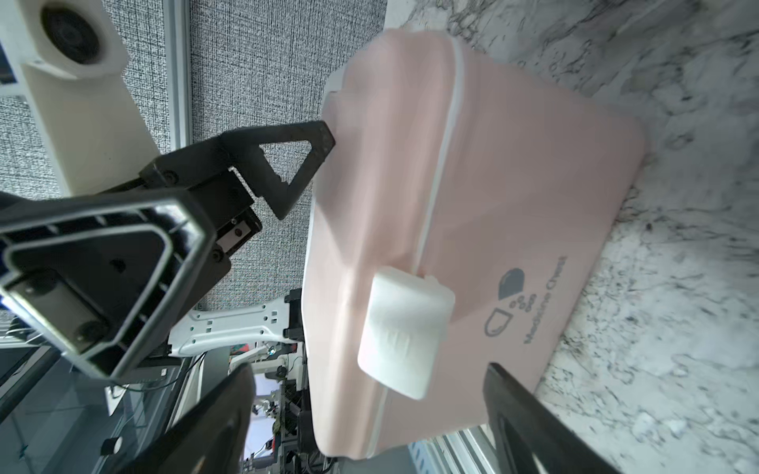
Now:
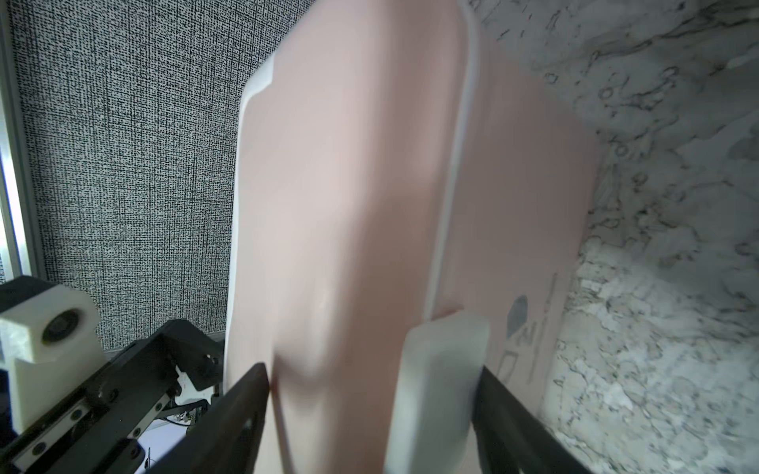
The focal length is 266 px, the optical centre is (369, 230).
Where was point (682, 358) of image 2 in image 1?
[602, 244]
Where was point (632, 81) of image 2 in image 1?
[567, 55]
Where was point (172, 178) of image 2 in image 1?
hidden
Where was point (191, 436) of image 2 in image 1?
on the gripper
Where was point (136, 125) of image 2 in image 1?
hidden
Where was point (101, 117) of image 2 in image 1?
hidden
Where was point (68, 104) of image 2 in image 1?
hidden
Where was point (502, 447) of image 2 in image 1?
on the gripper
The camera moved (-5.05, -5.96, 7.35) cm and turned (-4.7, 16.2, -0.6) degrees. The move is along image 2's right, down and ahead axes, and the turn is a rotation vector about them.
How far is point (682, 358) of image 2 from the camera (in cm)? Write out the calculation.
Match in image 1: (602, 244)
Lens distortion: small
With the camera's turn undone = (602, 244) rotated by (4.7, -16.2, 0.6) degrees = (493, 223)
Disparity in x = 493 - 682 = -189 px
Pixels from centre = 493 - 369 = 124 px
Depth = (focal length * move right - pixels from centre * move ahead) / disparity = (266 * (-5.05) - 124 * 7.35) / (-189) = (-1343.3 - 911.4) / (-189) = -2254.7 / (-189) = 11.9 cm
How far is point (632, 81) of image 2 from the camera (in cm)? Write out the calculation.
Match in image 1: (567, 55)
Lens distortion: small, but non-square pixels can throw off triangulation
Estimated depth: about 13.7 cm
